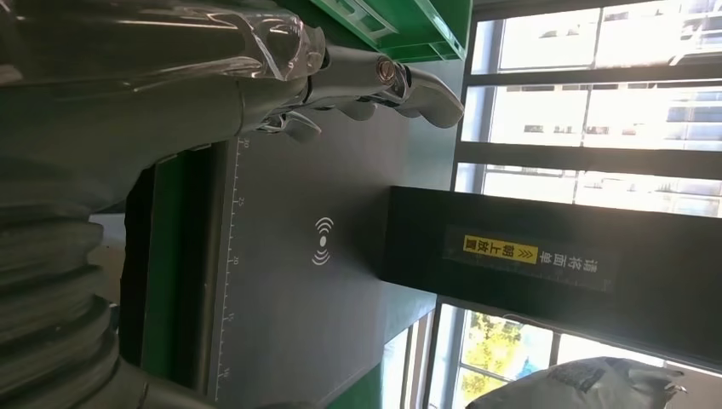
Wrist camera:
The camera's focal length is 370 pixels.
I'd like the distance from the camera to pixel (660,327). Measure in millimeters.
Around 358 mm.
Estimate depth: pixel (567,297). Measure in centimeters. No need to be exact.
Its depth is about 39 cm.
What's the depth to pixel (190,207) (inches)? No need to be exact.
It's roughly 10 in from the lens.
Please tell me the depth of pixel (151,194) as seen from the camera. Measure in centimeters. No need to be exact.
Around 25 cm.
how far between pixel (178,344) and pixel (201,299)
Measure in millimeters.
Straight line: 42 mm.
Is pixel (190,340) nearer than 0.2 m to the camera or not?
nope
